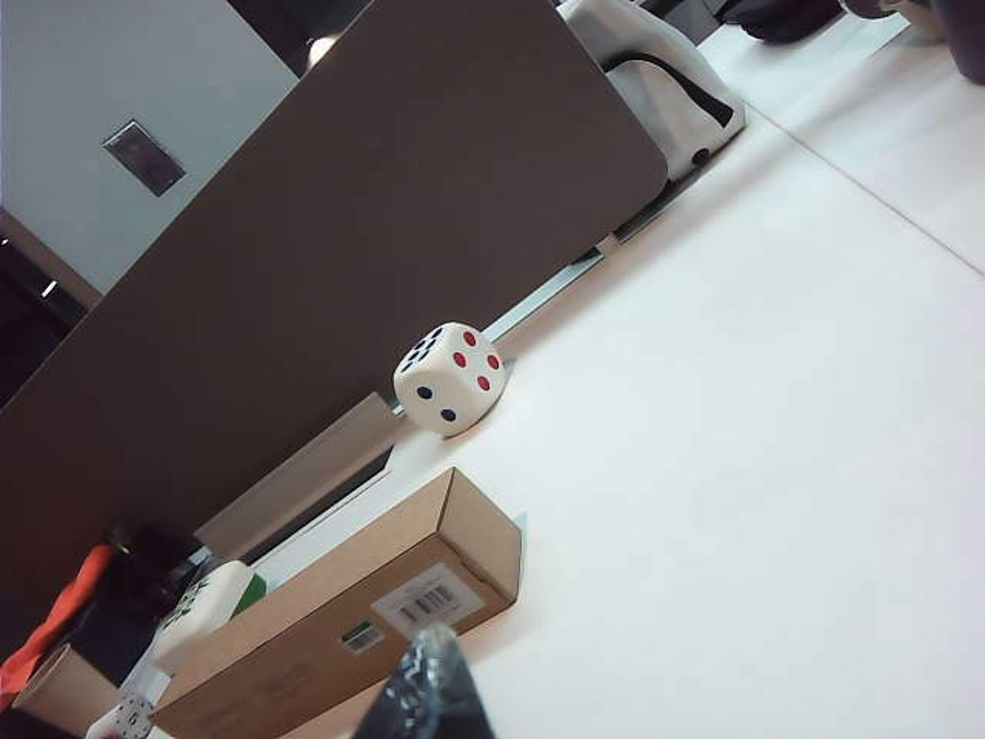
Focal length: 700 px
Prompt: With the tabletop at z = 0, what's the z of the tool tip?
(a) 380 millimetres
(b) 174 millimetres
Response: b

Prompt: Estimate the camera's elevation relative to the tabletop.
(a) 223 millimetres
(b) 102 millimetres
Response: a

